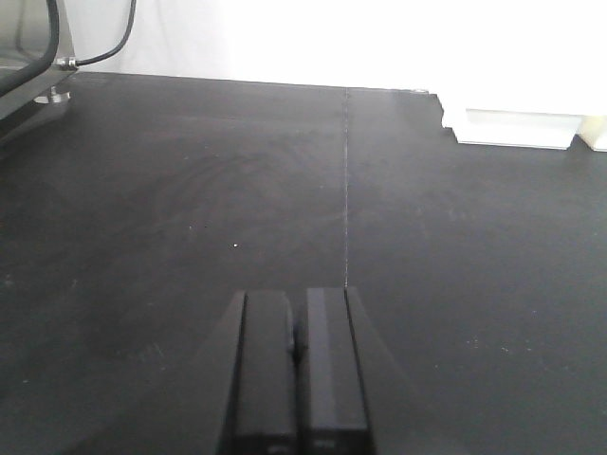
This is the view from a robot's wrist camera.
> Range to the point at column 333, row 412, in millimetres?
About 74 millimetres.
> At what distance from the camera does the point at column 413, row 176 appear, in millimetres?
Maybe 504 millimetres.
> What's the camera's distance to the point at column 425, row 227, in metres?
Roughly 0.421 metres.
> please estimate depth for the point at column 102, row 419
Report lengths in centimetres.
It's roughly 25.6 centimetres from the lens.
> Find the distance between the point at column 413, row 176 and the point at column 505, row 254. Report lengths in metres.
The distance is about 0.143 metres.
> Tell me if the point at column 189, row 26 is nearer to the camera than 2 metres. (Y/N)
Y
